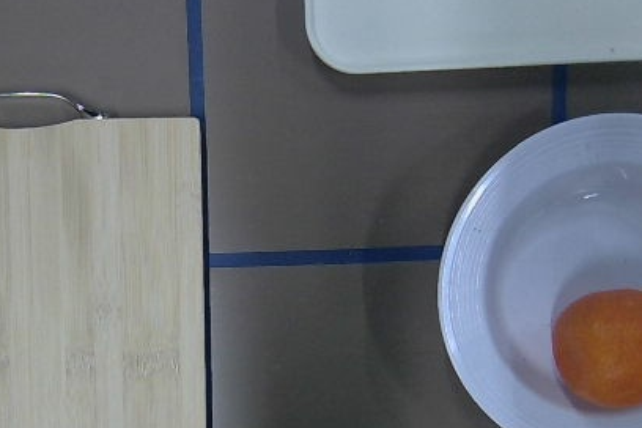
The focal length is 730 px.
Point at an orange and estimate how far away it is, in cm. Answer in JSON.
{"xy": [622, 340], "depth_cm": 43.1}
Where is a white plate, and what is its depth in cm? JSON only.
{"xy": [600, 205], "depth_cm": 48.1}
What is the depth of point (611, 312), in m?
0.441
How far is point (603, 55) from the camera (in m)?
0.481
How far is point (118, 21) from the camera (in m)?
0.485
